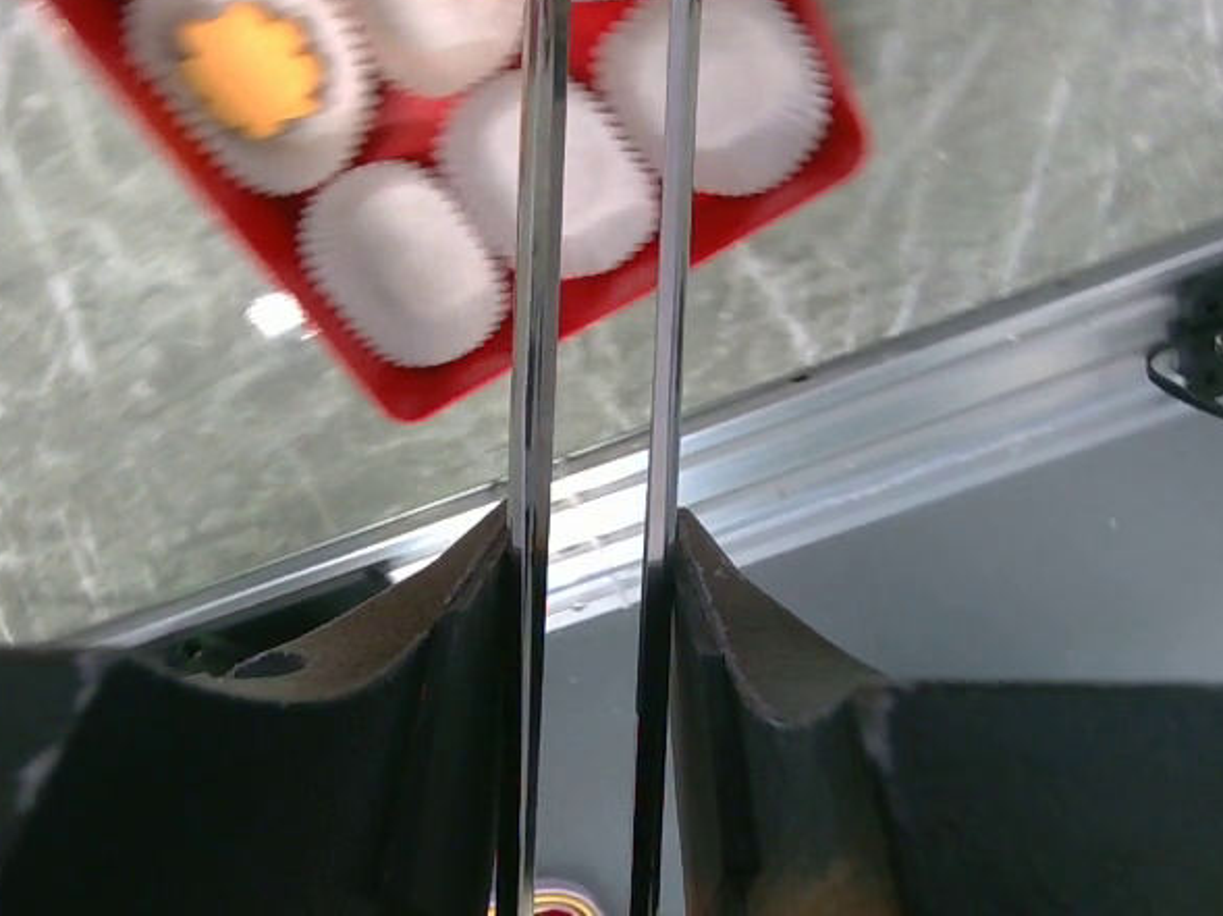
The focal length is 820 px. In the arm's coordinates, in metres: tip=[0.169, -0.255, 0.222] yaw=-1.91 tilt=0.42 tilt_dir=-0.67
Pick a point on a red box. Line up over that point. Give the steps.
Red box: pixel (96, 23)
Where the gripper would land: (548, 228)
Gap right in the image ≈ -0.140 m
Gap up in the image ≈ 0.078 m
Image right, in the arm's axes = (cos(yaw), sin(yaw)) = (cos(-1.91), sin(-1.91)) = (-0.333, -0.943)
Image up, in the arm's axes = (-sin(yaw), cos(yaw)) = (0.943, -0.333)
Move = gap right * image right + gap up * image up = -0.140 * (-0.333, -0.943) + 0.078 * (0.943, -0.333) = (0.120, 0.106) m
New position = tip + move = (0.169, -0.255) + (0.120, 0.106) = (0.289, -0.149) m
Length of the move = sqrt(0.120^2 + 0.106^2) = 0.160 m
Already lined up (within 0.02 m)? 0.160 >= 0.02, so no
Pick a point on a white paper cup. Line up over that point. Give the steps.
White paper cup: pixel (765, 100)
Where the gripper would land: (548, 228)
Gap right in the image ≈ 0.085 m
Gap up in the image ≈ 0.050 m
Image right, in the arm's axes = (cos(yaw), sin(yaw)) = (cos(-1.91), sin(-1.91)) = (-0.333, -0.943)
Image up, in the arm's axes = (-sin(yaw), cos(yaw)) = (0.943, -0.333)
Move = gap right * image right + gap up * image up = 0.085 * (-0.333, -0.943) + 0.050 * (0.943, -0.333) = (0.019, -0.097) m
New position = tip + move = (0.169, -0.255) + (0.019, -0.097) = (0.188, -0.352) m
Length of the move = sqrt(0.019^2 + (-0.097)^2) = 0.099 m
Already lined up (within 0.02 m)? 0.099 >= 0.02, so no
